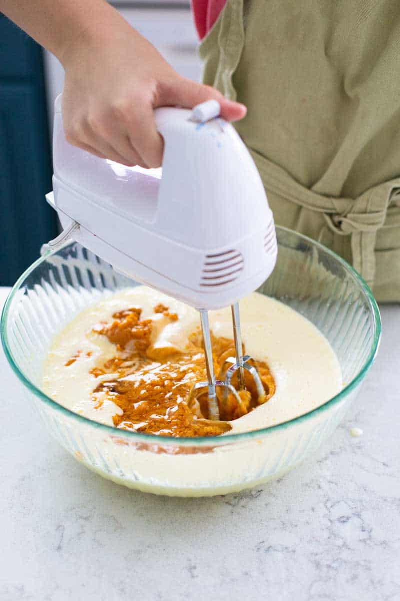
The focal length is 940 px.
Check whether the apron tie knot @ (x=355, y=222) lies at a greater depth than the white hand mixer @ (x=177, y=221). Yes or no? Yes.
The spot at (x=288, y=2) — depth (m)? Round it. The image puts the spot at (x=288, y=2) at a depth of 0.76 m.
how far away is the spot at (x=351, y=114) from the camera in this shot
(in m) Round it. The distance from the camera to the spot at (x=351, y=114) is 0.81 m.
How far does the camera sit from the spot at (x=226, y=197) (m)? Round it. From the viewpoint of this photo, the spot at (x=226, y=197) is 0.59 m away.
